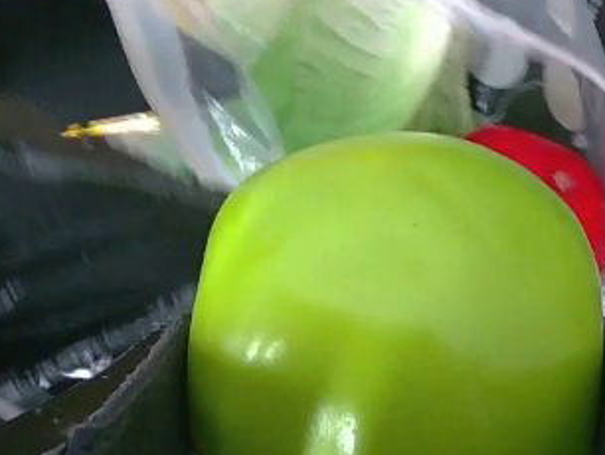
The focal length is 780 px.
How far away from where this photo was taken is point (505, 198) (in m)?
0.119

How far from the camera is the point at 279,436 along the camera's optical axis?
11.5 cm

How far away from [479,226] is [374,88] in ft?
0.480

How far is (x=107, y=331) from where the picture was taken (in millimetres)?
184

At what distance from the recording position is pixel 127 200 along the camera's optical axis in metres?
0.166

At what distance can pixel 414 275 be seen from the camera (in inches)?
4.41

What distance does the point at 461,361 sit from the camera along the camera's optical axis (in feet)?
0.357

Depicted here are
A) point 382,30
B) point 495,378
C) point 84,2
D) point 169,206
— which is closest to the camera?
point 495,378

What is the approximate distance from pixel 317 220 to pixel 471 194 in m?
0.024

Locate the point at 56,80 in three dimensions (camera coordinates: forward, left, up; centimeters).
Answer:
(23.7, 7.1, 4.3)

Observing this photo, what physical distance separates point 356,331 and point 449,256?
1.8 centimetres

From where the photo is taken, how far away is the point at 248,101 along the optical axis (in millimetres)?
249

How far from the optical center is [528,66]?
0.311m

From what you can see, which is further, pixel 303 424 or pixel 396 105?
pixel 396 105

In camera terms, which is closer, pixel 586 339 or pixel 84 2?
pixel 586 339

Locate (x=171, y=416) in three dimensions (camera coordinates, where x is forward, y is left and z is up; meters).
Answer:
(0.123, 0.020, -0.029)

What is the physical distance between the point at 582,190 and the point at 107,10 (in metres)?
0.160

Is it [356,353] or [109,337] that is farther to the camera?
[109,337]

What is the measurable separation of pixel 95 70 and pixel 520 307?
0.166 m

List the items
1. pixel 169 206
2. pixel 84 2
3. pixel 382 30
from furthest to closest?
pixel 382 30 > pixel 84 2 > pixel 169 206

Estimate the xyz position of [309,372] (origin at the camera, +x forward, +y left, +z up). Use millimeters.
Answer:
(112, -1, -21)

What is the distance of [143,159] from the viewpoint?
0.169 m

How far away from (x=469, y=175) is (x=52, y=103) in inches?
6.23
